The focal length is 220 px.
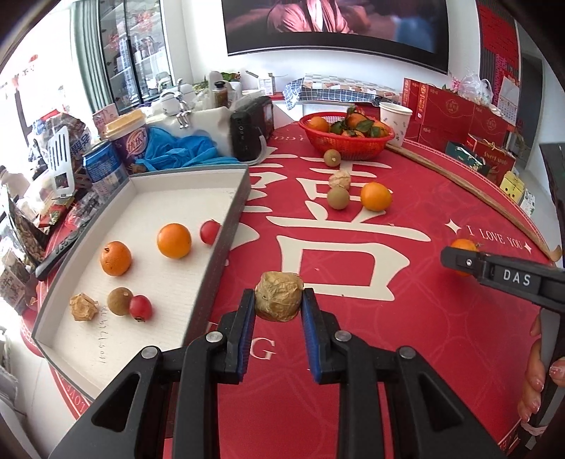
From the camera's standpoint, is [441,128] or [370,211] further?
[441,128]

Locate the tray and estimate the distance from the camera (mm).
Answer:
(231, 215), 207 mm

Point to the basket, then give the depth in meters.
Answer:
[344, 144], 0.288 meters

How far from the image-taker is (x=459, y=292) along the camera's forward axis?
0.496 ft

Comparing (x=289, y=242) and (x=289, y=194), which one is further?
(x=289, y=194)

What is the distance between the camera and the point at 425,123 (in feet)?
3.207

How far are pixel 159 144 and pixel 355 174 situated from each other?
321 mm

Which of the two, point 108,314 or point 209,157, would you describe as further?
point 209,157

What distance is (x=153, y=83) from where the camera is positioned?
1.413 m

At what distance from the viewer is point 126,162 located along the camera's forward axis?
0.288 m

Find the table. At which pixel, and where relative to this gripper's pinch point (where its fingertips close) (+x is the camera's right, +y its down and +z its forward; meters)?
(405, 317), offset (0.105, 0.027, 0.016)

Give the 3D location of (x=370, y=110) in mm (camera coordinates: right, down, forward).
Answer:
(618, -868, 1151)

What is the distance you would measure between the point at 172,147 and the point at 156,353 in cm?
35.1

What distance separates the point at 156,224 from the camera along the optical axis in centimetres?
24.3

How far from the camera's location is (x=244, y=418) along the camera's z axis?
108mm

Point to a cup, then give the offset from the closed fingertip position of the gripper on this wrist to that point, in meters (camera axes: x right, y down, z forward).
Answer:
(395, 121), offset (0.232, -0.268, 0.201)

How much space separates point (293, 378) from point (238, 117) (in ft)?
1.054

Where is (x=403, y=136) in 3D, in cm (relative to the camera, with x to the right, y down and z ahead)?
(26.4, -21.9, 35.7)

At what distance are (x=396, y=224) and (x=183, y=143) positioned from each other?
0.333 metres

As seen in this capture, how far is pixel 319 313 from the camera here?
0.306 ft

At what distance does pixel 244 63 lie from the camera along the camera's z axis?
4.563ft
